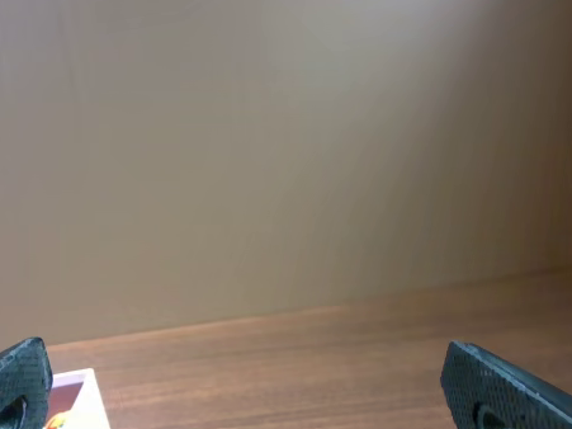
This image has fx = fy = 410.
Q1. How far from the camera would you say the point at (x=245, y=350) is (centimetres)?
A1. Approximately 56.3 centimetres.

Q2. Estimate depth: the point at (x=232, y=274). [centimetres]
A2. 64.0 centimetres.

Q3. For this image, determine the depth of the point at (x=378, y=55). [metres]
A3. 0.579 metres.

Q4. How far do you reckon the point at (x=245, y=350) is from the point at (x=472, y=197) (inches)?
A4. Somewhere around 16.1 inches.

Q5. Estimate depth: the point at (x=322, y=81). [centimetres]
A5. Approximately 58.1 centimetres.

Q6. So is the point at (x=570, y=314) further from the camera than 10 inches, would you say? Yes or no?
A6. yes

